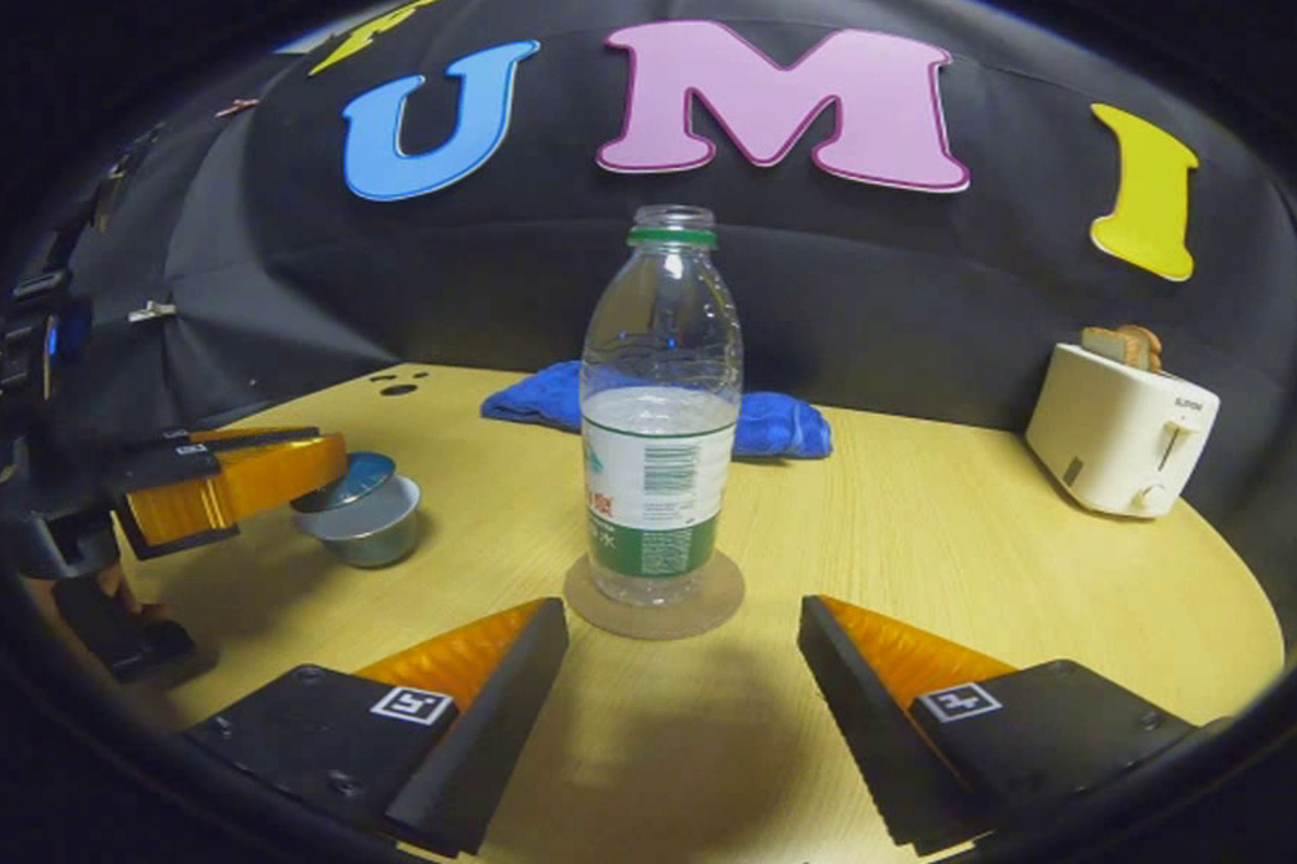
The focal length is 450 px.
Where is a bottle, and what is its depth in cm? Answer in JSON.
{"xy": [662, 351], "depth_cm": 15.5}
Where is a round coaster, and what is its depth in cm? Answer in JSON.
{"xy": [675, 621], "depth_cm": 21.2}
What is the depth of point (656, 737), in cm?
14.9
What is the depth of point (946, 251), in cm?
34.8
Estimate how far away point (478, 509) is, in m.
0.30
